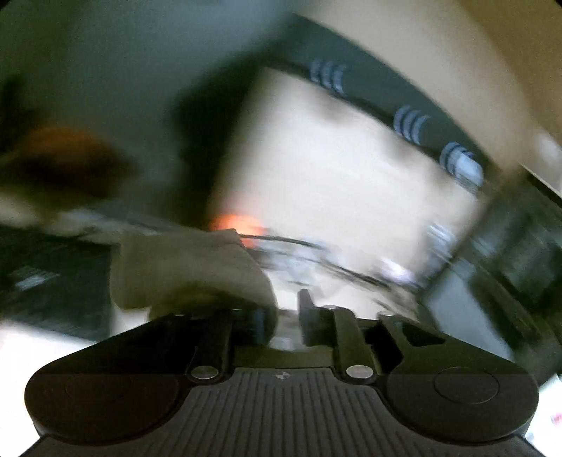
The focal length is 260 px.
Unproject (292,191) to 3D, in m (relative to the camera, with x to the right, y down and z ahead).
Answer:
(0.018, -0.066, 0.419)

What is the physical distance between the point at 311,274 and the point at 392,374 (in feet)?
1.43

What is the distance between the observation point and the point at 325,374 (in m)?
0.06

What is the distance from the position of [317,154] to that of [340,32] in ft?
0.62

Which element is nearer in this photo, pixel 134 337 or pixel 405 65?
pixel 134 337

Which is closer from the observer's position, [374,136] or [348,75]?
[348,75]

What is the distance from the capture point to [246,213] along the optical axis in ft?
1.41

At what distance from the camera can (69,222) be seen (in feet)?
0.92

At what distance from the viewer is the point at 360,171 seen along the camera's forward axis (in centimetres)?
40.9

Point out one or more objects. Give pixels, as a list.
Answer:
- olive-brown soft cloth garment (189, 271)

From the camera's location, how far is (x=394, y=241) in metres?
0.51

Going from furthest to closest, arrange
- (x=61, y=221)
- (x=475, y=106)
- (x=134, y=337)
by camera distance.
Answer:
(x=475, y=106)
(x=61, y=221)
(x=134, y=337)

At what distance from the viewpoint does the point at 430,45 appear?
0.897 feet

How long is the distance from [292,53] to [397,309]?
52.2 cm

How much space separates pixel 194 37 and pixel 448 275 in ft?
2.07

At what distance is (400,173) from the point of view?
0.42 metres

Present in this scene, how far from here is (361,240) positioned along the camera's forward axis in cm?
49.5

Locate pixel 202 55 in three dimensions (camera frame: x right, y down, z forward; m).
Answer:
(-0.101, -0.228, 0.271)
